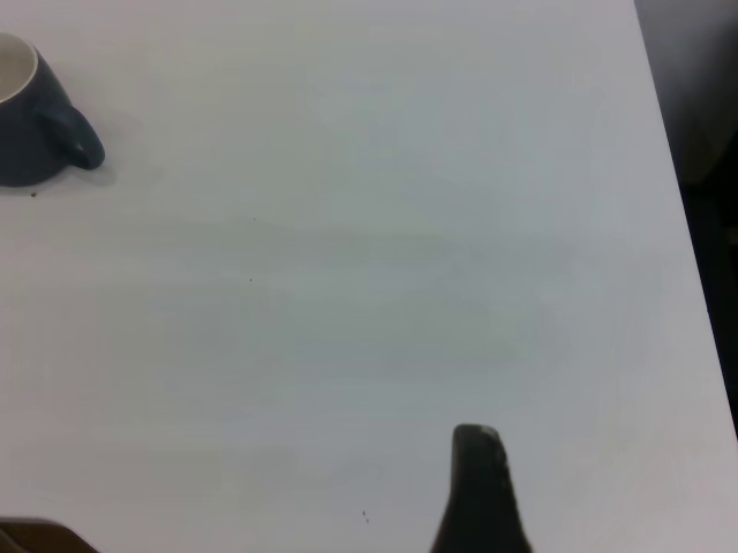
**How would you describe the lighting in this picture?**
Soft, slightly dim and cool

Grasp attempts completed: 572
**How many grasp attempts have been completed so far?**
So far, 572 grasp attempts have been completed.

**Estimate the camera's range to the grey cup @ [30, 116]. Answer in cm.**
50.0

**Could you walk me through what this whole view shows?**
A mostly empty, pale tabletop fills the view, with a dark blue-grey mug partly cut off at the upper left. Dark, blurry shapes poke in along the bottom edge, and a dark area lies beyond the table's right edge. A few tiny dark specks are scattered on the surface.

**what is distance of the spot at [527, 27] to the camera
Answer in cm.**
67.0

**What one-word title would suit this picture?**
Emptiness

